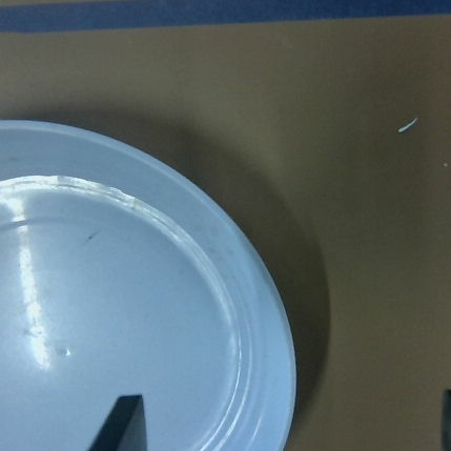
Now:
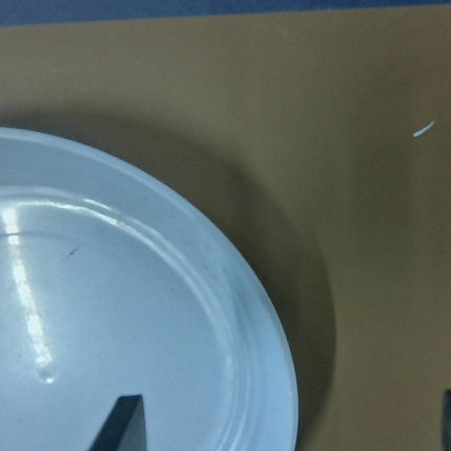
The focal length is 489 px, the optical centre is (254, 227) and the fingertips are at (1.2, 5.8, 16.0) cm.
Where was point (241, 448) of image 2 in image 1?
[243, 419]
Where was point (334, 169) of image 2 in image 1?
[328, 161]
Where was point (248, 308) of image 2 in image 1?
[251, 288]
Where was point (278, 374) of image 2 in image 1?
[278, 349]
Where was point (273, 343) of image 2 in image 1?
[274, 320]
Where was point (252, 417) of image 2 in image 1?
[254, 390]
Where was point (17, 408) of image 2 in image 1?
[37, 383]
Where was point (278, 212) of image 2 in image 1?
[278, 200]
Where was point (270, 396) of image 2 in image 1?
[270, 370]
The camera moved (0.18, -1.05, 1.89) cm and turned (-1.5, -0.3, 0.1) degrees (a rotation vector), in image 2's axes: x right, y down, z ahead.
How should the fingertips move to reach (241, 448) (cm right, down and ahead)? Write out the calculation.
Match in image 1: (243, 419)
Lens distortion: small
Corrected for the turn = (243, 419) rotated by (1.5, 0.3, -0.1) degrees = (246, 404)
Disparity in y = 404 - 448 = -44 px
Pixels from centre = 404 - 227 = 177 px
Depth = (focal length * move down - pixels from centre * move ahead) / disparity = (489 * (-1.05) - 177 * 1.89) / (-44) = (-513.45 - 334.53) / (-44) = -847.98 / (-44) = 19.3 cm
Right of the camera = (x - centre x) * depth / focal length = (241 - 254) * 19.3 / 489 = -0.5 cm
Down from the camera = (y - centre y) * depth / focal length = (448 - 227) * 19.3 / 489 = 8.7 cm
Offset = (right, down, depth) - fingertips = (-0.5, 8.7, 19.3) - (1.2, 5.8, 16.0) = (-1.7, 2.9, 3.3) cm
If I closed now, would that point be between the fingertips? no
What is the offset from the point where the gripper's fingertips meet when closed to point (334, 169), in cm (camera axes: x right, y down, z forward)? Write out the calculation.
Match in image 1: (328, 161)
Lens distortion: small
Corrected for the turn = (328, 161) rotated by (1.5, 0.3, -0.1) degrees = (331, 148)
Disparity in y = 148 - 169 = -21 px
Pixels from centre = 148 - 227 = -79 px
Depth = (focal length * move down - pixels from centre * move ahead) / disparity = (489 * (-1.05) - (-79) * 1.89) / (-21) = (-513.45 - (-149.31)) / (-21) = -364.14 / (-21) = 17.3 cm
Right of the camera = (x - centre x) * depth / focal length = (334 - 254) * 17.3 / 489 = 2.8 cm
Down from the camera = (y - centre y) * depth / focal length = (169 - 227) * 17.3 / 489 = -2.1 cm
Offset = (right, down, depth) - fingertips = (2.8, -2.1, 17.3) - (1.2, 5.8, 16.0) = (1.6, -7.9, 1.3) cm
If I closed now, would that point be between the fingertips? no
